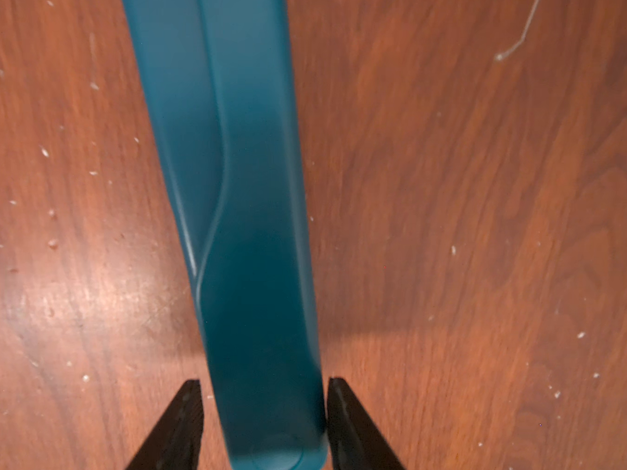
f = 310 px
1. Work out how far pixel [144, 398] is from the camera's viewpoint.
Depth: 113 millimeters.
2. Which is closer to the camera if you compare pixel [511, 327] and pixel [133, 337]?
Pixel [133, 337] sits closer.
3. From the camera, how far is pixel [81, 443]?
Its depth is about 113 millimeters.
